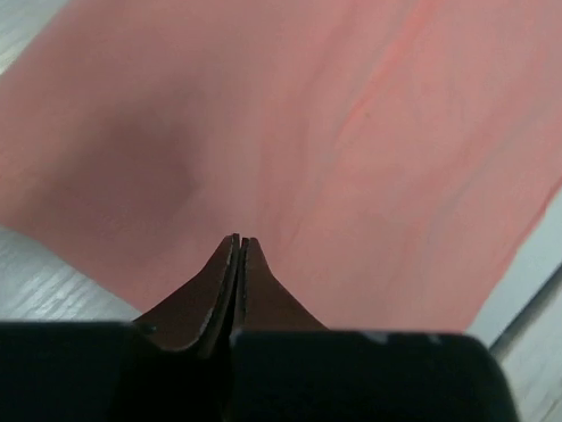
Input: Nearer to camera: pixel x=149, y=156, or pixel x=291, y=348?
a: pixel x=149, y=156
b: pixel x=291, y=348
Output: b
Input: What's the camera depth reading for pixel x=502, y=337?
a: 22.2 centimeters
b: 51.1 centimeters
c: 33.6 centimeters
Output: c
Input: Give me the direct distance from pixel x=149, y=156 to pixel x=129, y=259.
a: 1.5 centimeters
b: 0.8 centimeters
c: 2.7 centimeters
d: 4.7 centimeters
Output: d
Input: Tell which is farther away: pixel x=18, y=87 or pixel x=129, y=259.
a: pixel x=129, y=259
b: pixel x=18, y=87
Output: a
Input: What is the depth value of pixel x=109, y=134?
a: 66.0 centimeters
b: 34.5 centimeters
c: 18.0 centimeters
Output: c
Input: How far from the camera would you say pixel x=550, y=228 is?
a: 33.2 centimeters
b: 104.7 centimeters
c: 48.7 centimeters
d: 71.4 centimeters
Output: a
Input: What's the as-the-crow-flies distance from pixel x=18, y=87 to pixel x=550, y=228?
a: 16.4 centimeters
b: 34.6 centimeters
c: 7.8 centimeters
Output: b
